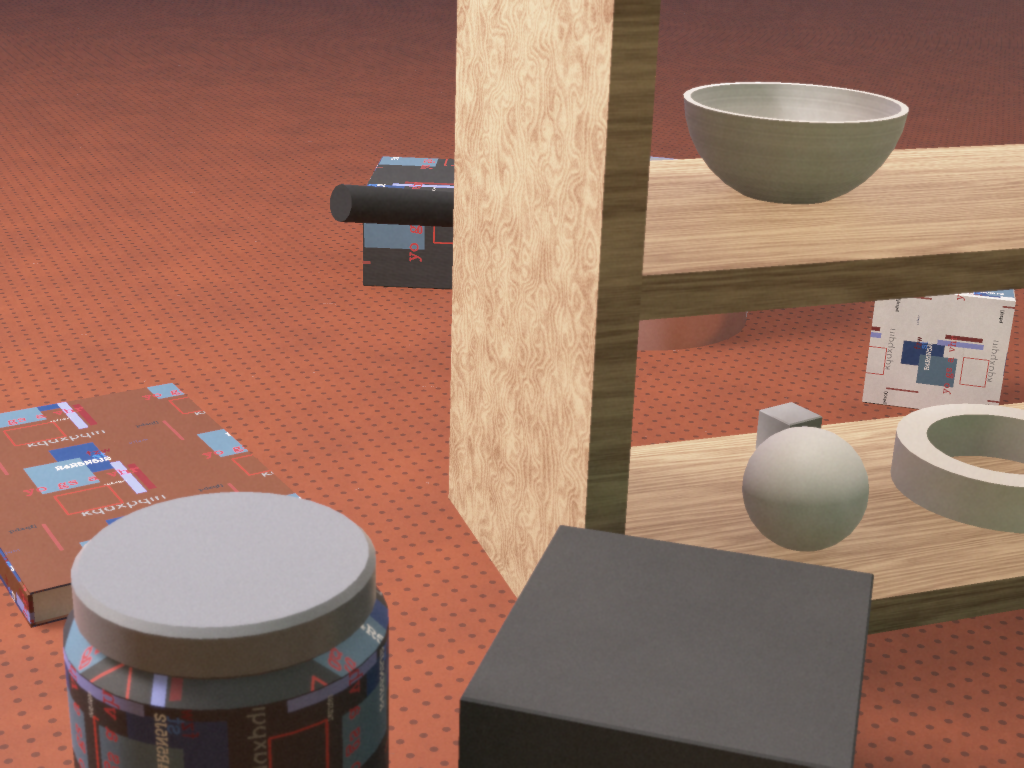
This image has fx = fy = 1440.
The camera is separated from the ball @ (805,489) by 24.8 inches.
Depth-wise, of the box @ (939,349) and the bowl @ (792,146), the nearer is the bowl.
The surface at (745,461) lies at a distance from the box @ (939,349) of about 7.1 inches.
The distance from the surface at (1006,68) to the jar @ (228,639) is 82.4 inches.
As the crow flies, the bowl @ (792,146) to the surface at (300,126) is 43.0 inches.
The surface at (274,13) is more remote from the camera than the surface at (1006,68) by 13.1 inches.
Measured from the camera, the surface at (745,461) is 29.7 inches away.
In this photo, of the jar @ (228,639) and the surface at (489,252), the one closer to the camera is the jar @ (228,639).
